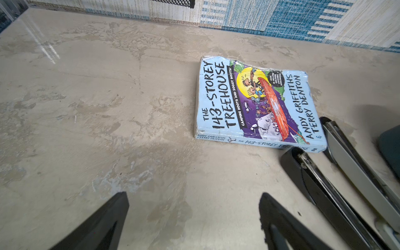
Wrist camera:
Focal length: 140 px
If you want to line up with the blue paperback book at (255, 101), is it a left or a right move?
Right.

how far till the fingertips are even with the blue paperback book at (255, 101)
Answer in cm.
~14.9 cm.

